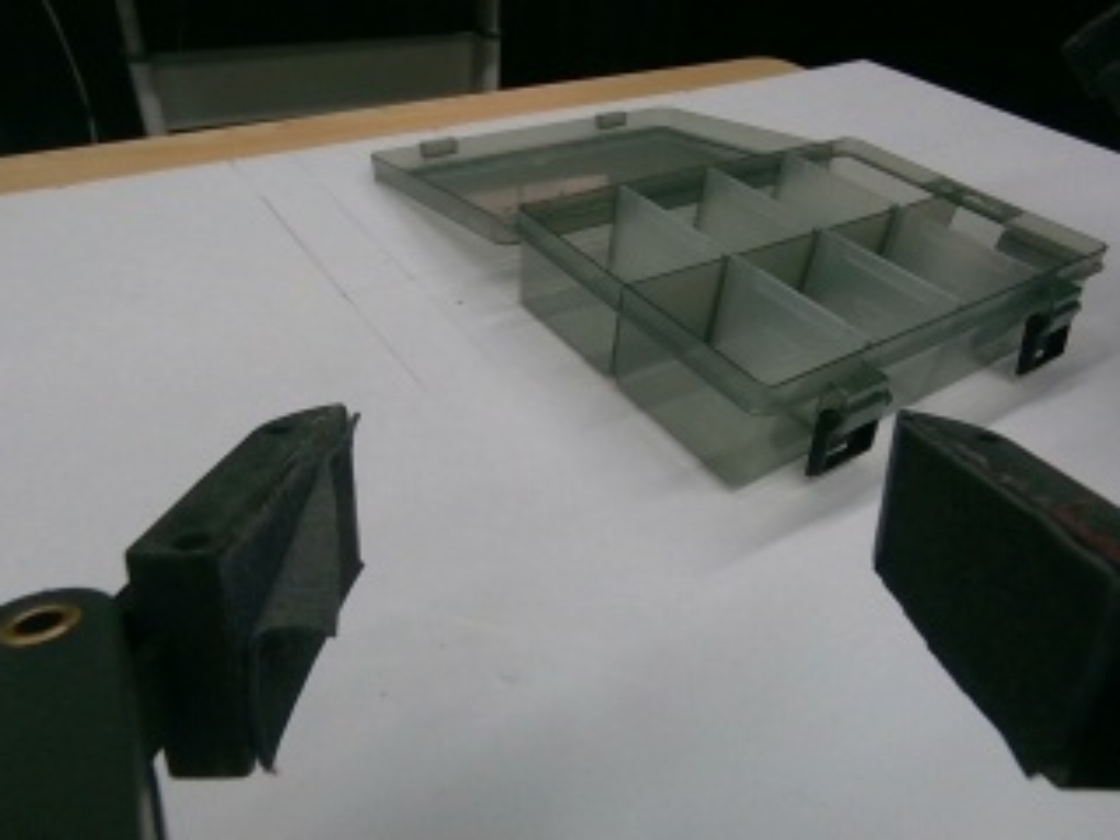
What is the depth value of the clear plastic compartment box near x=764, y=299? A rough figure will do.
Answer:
10 in
